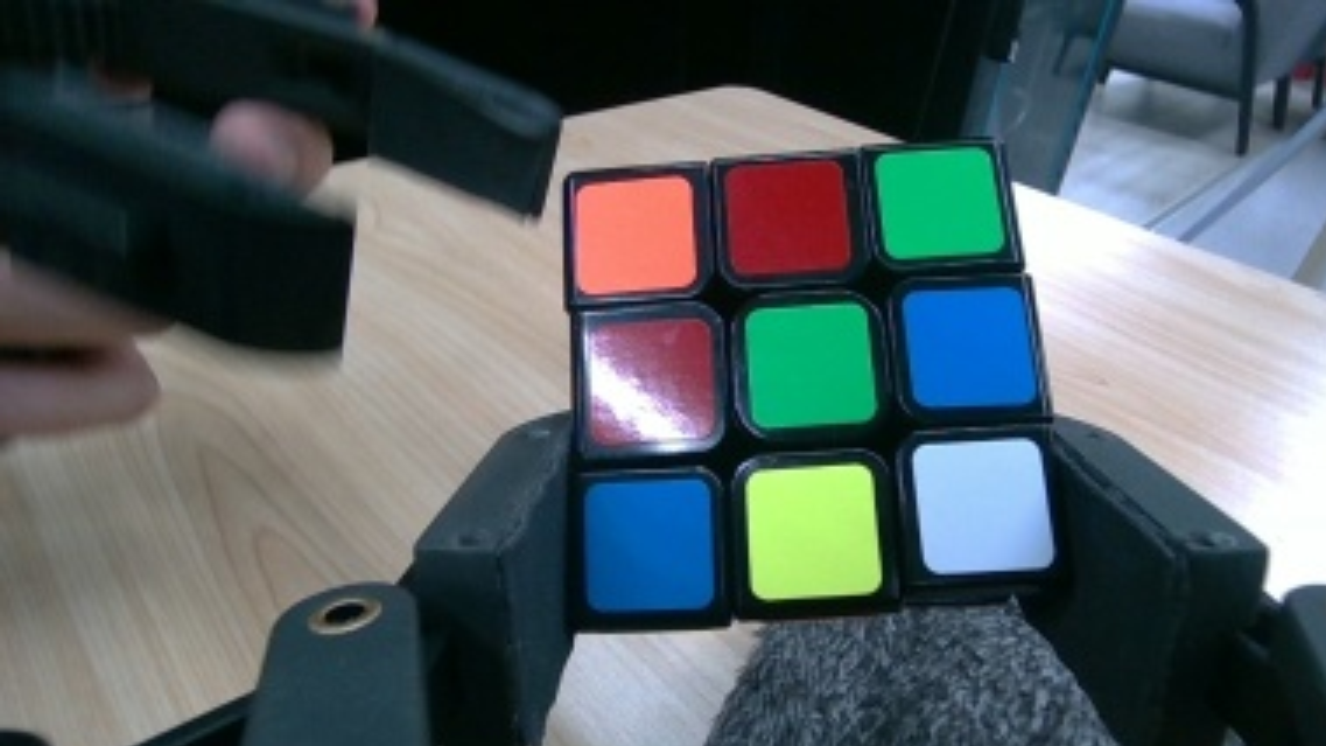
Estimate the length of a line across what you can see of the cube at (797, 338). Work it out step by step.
Actual size ~ 5.2 cm
Endpoints: (782, 156), (820, 613)
Size in the image = sqrt((820 - 782)**2 + (613 - 156)**2) = 459 px
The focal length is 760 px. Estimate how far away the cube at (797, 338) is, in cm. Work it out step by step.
Depth = focal length * actual size / size in the image = 760 * 5.2 / 459 = 8.6 cm
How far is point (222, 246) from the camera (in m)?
0.085
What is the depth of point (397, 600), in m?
0.064
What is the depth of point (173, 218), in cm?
8.5
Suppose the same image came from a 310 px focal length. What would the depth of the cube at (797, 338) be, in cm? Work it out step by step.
Depth = focal length * actual size / size in the image = 310 * 5.2 / 459 = 3.5 cm
